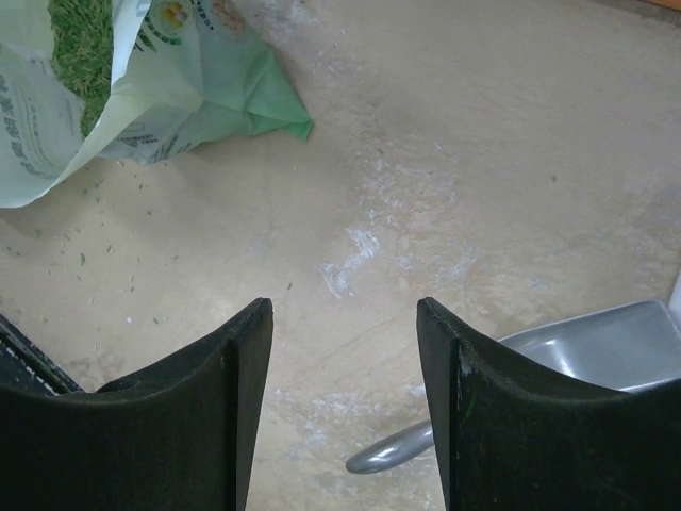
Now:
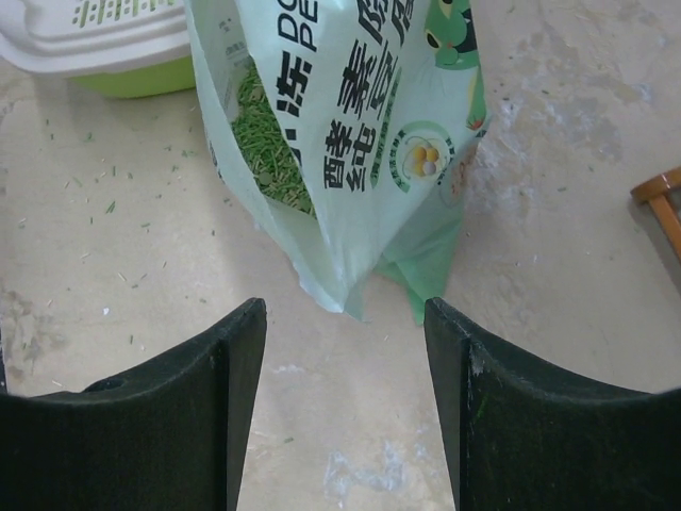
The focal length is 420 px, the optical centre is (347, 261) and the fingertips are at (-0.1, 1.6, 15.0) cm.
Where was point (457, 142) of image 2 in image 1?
out of view
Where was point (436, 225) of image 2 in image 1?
[246, 61]
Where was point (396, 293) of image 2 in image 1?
[276, 137]
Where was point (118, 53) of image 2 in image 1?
out of view
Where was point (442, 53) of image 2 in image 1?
out of view
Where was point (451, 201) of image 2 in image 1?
[238, 37]
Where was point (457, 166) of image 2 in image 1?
[212, 7]
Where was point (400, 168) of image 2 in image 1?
[163, 32]
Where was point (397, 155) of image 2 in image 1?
[153, 26]
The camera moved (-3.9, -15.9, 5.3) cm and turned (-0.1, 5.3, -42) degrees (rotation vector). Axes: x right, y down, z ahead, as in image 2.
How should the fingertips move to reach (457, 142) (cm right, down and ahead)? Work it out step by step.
In image 1: out of view, so can't triangulate
Depth ≈ 22.5 cm
Right of the camera = (x - centre x) · depth / focal length = (457 - 347) · 22.5 / 420 = 5.9 cm
Down from the camera = (y - centre y) · depth / focal length = (142 - 261) · 22.5 / 420 = -6.4 cm
From the fingertips = (right, down, depth) - fingertips = (5.9, -6.4, 22.5) - (-0.1, 1.6, 15.0) = (6.0, -8.0, 7.5) cm
Between the fingers? no
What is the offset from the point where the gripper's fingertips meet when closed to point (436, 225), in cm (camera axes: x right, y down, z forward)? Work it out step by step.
In image 1: (246, 61)
Lens distortion: small
With the camera's turn undone = (246, 61) rotated by (0.1, -5.3, 42) degrees = (371, 28)
Parallax in y = 28 - 225 = -197 px
Pixels from centre = 28 - 261 = -233 px
Depth = (focal length · move down - pixels from centre · move ahead) / parallax = (420 · (-15.9) - (-233) · 5.3) / (-197) = (-6678 - (-1234.9)) / (-197) = -5443.1 / (-197) = 27.6 cm
Right of the camera = (x - centre x) · depth / focal length = (436 - 347) · 27.6 / 420 = 5.8 cm
Down from the camera = (y - centre y) · depth / focal length = (225 - 261) · 27.6 / 420 = -2.4 cm
From the fingertips = (right, down, depth) - fingertips = (5.8, -2.4, 27.6) - (-0.1, 1.6, 15.0) = (5.9, -4.0, 12.6) cm
Between the fingers? no
